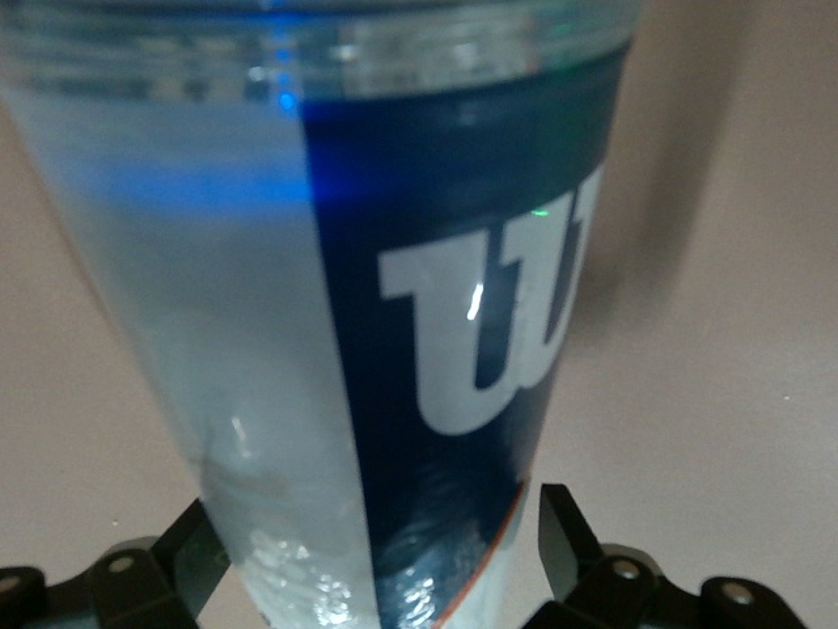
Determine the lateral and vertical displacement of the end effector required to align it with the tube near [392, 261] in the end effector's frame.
Right: 0.2 inches, then up: 3.1 inches.
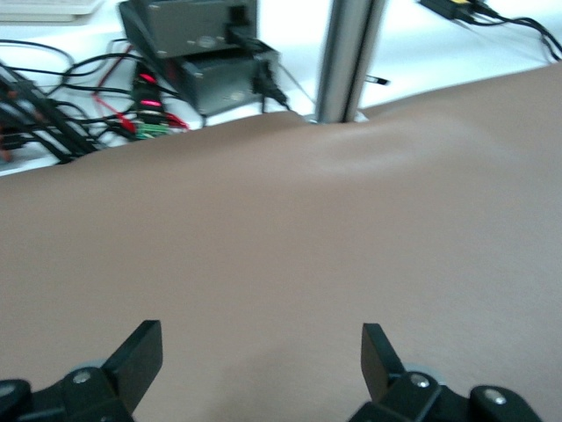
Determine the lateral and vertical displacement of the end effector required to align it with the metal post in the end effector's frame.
Right: 3.0 inches, then up: 8.1 inches.
